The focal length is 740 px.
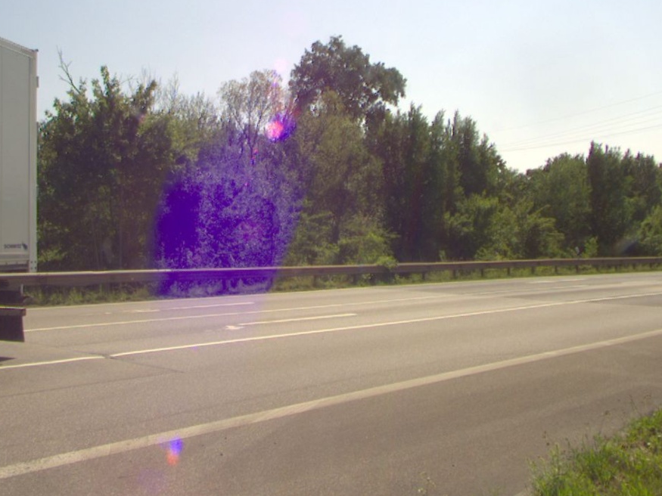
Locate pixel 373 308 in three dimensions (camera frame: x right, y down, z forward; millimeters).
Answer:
(970, 1371, 17924)

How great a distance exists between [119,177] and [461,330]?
15026 mm

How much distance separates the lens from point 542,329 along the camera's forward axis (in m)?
14.1

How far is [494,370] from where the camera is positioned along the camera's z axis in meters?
9.33

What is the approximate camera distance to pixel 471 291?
24550 mm

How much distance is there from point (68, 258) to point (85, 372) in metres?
18.0

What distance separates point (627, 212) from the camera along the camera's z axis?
234ft

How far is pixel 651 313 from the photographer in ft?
58.0

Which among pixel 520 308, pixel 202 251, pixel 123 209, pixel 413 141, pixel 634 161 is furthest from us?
pixel 634 161

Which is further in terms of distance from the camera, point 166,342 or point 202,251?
point 202,251

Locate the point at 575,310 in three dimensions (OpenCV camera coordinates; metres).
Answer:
(5.57, 1.38, 18.27)

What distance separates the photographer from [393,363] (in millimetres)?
9759

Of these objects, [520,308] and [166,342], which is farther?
[520,308]

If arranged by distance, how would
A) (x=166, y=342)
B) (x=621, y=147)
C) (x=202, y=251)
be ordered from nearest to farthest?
(x=166, y=342) < (x=202, y=251) < (x=621, y=147)

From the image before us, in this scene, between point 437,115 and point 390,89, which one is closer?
point 437,115

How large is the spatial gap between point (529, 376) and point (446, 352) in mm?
1924

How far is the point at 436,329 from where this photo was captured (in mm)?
13851

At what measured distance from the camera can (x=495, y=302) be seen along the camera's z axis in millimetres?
20181

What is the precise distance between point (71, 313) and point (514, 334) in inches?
349

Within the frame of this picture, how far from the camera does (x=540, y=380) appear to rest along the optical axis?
871 cm

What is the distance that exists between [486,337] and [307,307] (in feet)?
19.8

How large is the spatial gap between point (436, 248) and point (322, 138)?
1188 centimetres

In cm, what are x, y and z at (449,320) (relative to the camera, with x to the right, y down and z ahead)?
(232, 140, 1541)
